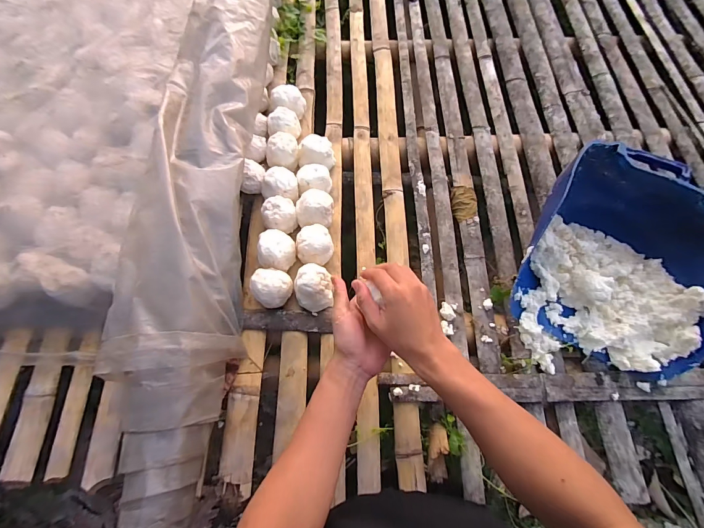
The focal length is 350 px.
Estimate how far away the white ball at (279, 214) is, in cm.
68.0
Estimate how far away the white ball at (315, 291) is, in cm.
62.3
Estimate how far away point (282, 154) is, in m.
0.72
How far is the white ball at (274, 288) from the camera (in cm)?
62.3
